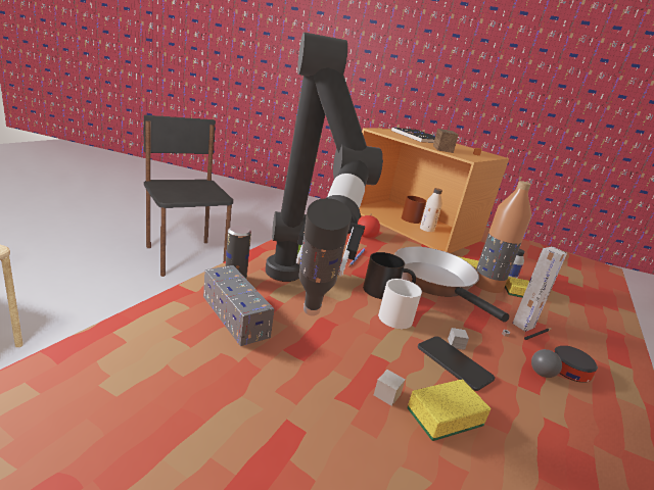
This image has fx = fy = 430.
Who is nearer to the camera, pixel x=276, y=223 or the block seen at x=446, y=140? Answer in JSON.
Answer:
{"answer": "pixel x=276, y=223"}
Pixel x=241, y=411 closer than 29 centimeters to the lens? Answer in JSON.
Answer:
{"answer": false}
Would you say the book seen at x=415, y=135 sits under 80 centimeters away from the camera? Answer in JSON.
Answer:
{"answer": false}
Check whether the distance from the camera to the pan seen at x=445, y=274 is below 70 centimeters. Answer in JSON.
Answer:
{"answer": false}
